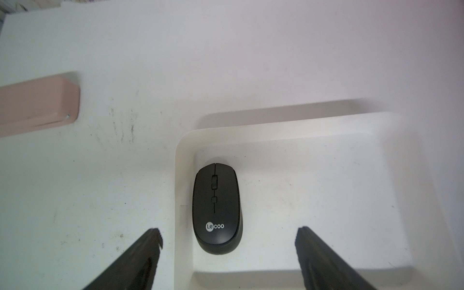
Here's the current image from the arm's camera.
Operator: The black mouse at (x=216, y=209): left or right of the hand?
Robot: left
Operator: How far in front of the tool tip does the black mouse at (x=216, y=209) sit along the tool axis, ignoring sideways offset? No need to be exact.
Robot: 3 in
